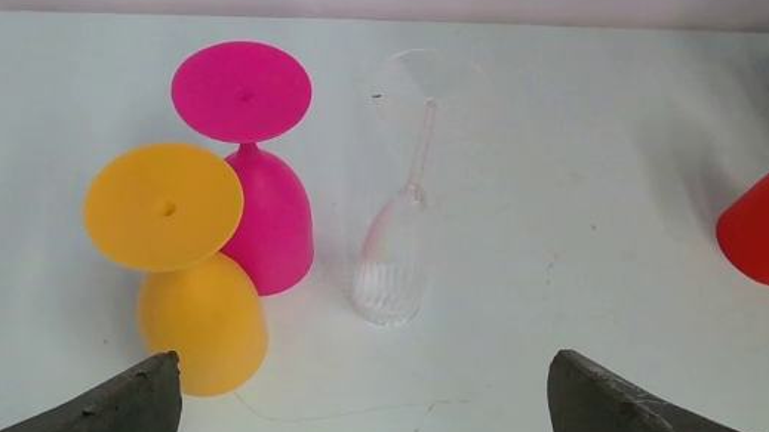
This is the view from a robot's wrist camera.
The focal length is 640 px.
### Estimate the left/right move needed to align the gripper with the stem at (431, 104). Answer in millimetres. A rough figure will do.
32 millimeters to the right.

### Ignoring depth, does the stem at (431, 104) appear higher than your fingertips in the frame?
Yes.

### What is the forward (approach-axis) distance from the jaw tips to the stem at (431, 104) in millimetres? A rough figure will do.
Approx. 183 millimeters.

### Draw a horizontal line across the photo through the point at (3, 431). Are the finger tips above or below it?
Above.

